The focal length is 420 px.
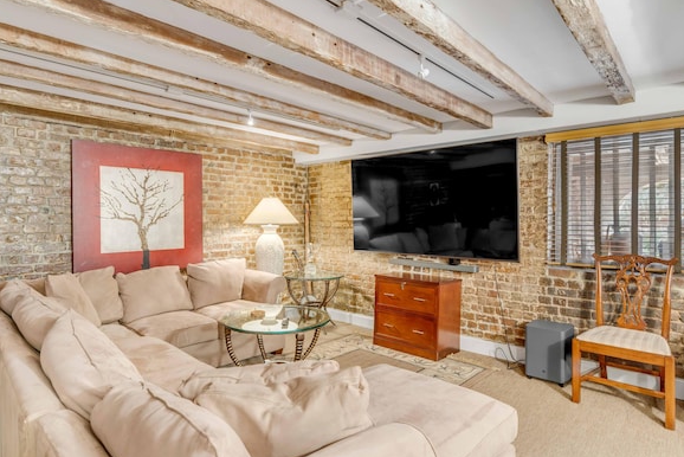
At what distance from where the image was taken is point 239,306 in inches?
161

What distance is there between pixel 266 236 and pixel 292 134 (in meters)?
1.25

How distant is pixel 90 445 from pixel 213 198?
3869 millimetres

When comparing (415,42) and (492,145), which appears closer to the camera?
(415,42)

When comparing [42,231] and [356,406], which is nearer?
[356,406]

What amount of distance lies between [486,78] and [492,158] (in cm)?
146

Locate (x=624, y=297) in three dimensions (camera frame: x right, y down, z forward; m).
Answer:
(2.13, 0.52, 3.19)

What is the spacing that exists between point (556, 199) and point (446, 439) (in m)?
2.81

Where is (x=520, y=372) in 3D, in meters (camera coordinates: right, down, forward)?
(1.53, 1.23, 3.64)

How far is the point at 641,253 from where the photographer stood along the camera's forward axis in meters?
3.28

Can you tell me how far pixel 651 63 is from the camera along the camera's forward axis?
106 inches

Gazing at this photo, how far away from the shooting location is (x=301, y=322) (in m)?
3.17

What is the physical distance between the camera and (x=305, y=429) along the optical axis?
3.84 ft

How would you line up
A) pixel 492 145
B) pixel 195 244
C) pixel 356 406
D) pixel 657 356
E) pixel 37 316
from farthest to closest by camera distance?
1. pixel 195 244
2. pixel 492 145
3. pixel 657 356
4. pixel 37 316
5. pixel 356 406

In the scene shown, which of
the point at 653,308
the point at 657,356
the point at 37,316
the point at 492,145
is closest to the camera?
the point at 37,316

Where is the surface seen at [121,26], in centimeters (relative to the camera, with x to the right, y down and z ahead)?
(-102, -93, 191)

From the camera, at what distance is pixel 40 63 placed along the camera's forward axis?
99.1 inches

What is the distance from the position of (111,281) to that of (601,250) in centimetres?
413

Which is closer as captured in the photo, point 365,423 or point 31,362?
point 365,423

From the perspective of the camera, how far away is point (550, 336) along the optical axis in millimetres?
3348

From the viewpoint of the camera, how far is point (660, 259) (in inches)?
120

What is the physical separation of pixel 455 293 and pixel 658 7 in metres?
2.79

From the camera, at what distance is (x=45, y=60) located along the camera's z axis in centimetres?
247
